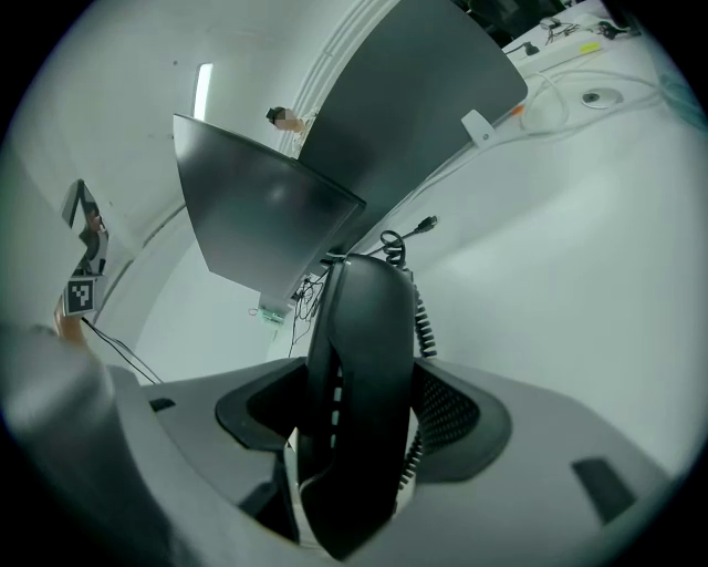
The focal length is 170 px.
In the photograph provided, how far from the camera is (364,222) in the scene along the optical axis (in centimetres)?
43.1

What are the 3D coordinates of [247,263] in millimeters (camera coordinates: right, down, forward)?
(-344, -56, 466)

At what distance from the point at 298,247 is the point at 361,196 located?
189 mm

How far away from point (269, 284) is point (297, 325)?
1.004 feet

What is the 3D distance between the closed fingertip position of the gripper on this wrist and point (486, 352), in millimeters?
122

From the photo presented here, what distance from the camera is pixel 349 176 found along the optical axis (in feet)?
1.059

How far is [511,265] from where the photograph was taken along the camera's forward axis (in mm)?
126

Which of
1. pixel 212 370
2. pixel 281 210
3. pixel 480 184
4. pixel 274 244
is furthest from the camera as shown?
pixel 212 370

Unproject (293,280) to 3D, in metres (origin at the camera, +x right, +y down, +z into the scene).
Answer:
(-0.204, 0.000, 0.517)

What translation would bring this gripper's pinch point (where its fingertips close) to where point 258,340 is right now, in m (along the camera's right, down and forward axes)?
(-1.221, 0.692, 1.725)

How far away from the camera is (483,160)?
0.636 feet

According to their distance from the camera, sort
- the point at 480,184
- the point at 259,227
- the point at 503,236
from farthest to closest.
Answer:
the point at 259,227
the point at 480,184
the point at 503,236

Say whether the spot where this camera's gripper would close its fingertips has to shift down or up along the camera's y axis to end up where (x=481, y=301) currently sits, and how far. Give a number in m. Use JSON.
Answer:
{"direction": "up", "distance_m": 0.032}

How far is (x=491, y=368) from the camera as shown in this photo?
0.357 feet

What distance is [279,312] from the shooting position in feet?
4.510

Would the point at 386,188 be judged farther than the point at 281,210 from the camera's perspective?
Yes

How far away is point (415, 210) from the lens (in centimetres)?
31.7

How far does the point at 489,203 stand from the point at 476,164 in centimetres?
10.4

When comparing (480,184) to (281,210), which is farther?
(281,210)

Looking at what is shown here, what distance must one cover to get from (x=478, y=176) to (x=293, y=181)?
0.285m

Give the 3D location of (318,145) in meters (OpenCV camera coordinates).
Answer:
(-0.076, -0.265, 0.270)

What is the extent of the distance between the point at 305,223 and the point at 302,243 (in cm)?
6.2

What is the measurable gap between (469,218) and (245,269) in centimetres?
62.6

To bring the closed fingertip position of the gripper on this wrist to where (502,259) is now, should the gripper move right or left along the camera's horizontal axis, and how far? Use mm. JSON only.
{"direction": "right", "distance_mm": 154}

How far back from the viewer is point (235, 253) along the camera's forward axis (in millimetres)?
428

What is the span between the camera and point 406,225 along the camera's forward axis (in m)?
0.324
